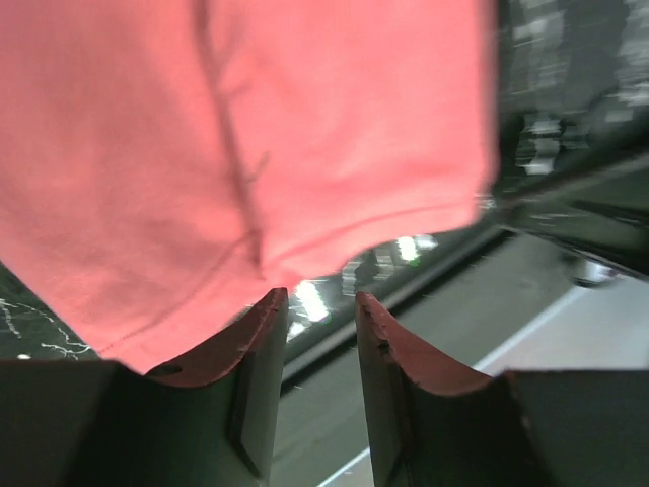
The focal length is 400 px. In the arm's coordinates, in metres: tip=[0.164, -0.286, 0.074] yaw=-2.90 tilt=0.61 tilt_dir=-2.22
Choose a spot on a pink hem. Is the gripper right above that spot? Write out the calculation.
Pink hem: at (292, 263)
Where the gripper would land: (270, 241)
Offset right in the image ≈ 0.011 m
Offset up in the image ≈ -0.015 m
Image right, in the arm's axes = (cos(yaw), sin(yaw)) = (cos(-2.90), sin(-2.90)) = (-0.971, -0.239)
Image up, in the arm's axes = (-sin(yaw), cos(yaw)) = (0.239, -0.971)
Move = offset right × image right + offset up × image up = 0.011 × (-0.971, -0.239) + (-0.015) × (0.239, -0.971) = (-0.014, 0.012) m
Target = tip + move = (0.164, -0.286) + (-0.014, 0.012) = (0.150, -0.274) m
Distance to move = √((-0.014)² + 0.012²) = 0.018 m
Lined up (within 0.02 m)? 0.018 < 0.02, so yes
